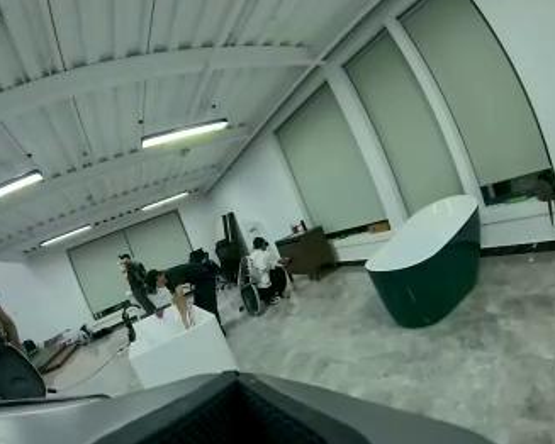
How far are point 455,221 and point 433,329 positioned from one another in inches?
37.90

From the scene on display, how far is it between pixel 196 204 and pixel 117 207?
1618 mm

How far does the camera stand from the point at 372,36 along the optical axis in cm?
253.3

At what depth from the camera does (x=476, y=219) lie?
1.805 m

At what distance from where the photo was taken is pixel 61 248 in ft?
13.858

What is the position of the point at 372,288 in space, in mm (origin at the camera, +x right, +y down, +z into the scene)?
(1057, 717, 2715)

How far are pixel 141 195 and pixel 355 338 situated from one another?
4.622 m

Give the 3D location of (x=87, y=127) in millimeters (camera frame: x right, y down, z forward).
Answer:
(-2078, -1116, 2346)

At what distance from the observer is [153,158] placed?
3.527 metres

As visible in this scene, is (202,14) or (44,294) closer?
(202,14)

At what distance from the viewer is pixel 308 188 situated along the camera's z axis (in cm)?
432.5

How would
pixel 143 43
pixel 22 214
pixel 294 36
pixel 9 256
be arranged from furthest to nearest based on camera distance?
pixel 9 256 > pixel 22 214 > pixel 294 36 > pixel 143 43

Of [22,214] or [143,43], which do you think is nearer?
[143,43]

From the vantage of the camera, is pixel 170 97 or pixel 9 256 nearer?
pixel 170 97

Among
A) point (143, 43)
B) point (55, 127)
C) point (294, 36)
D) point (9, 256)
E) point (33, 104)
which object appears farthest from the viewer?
point (9, 256)

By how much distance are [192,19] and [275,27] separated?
3.045 ft

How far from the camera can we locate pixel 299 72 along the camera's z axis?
127.16 inches

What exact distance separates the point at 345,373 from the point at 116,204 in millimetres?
4924

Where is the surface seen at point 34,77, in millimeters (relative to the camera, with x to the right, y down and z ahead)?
(-1841, -1221, 1363)

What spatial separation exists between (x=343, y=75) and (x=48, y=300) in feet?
21.950

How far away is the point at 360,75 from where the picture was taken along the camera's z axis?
290.8cm

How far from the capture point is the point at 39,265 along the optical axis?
3.958 meters

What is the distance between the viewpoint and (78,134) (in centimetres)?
236.5
